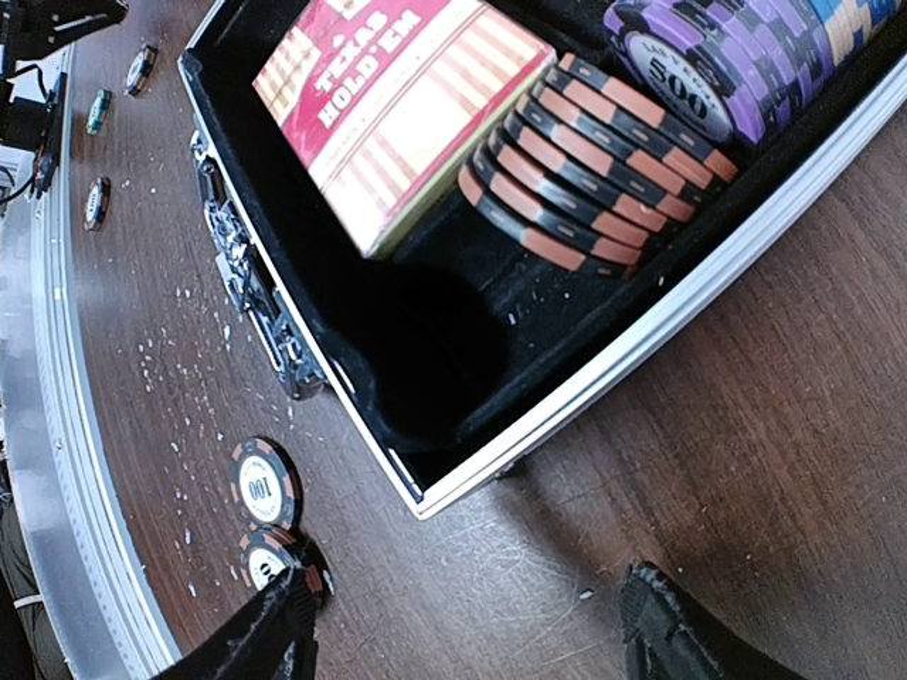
> Is the case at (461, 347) still farther away than 3 cm along the line the tool tip is pointing? (Y/N)
Y
> pointing at the case: required horizontal and vertical move
No need to be exact.
The move is 0 cm to the left and 4 cm up.
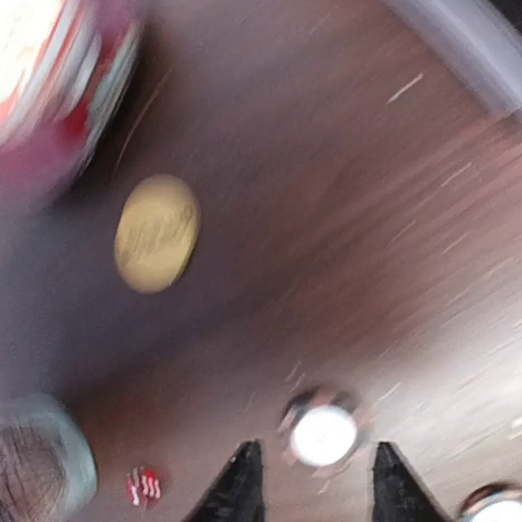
> Is the white disc at (324, 435) still farther away than 9 cm along the line the tool tip is pointing? (Y/N)
N
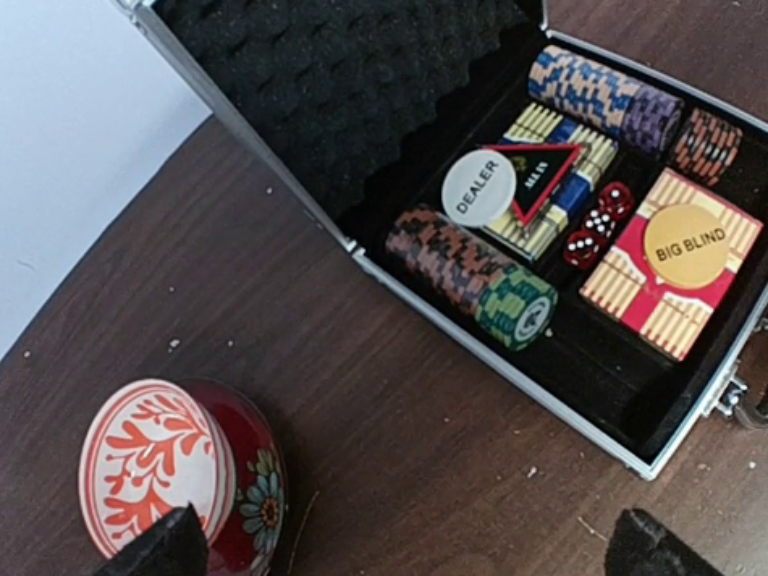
> Is the case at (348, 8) still farther away than 30 cm along the line the tool tip is pointing? (Y/N)
N
